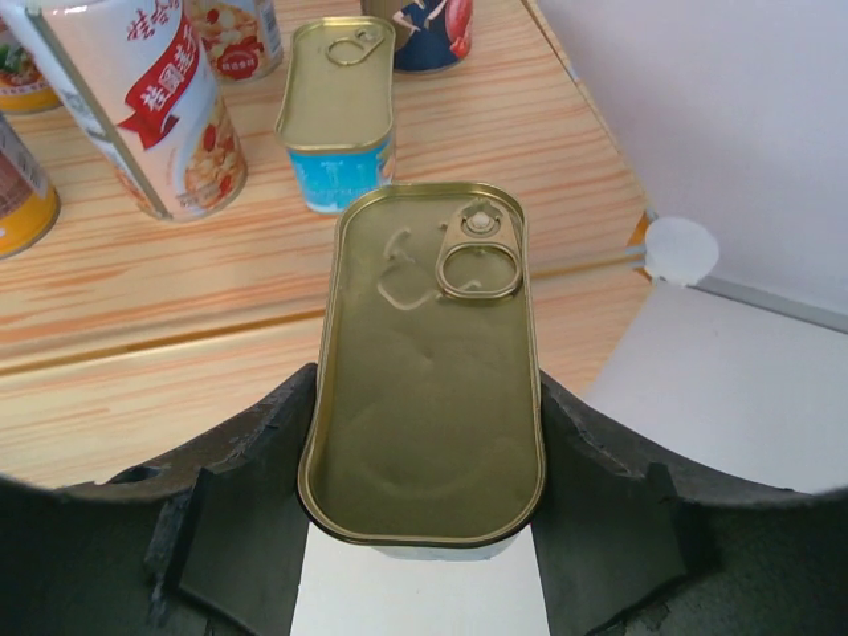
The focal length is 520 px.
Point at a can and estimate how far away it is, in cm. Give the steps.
Position in the image: (337, 118)
Edges: (280, 114), (392, 114)
Size in pixels = 392 - 280 = 112 px
Actual size ≈ 5.5 cm
Depth = focal length * actual size / size in pixels = 520 * 5.5 / 112 = 25.5 cm
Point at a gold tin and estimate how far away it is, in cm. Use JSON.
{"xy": [28, 192], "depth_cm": 25.4}
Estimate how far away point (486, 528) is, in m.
0.106
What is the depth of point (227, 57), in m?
0.321
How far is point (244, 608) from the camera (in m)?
0.080
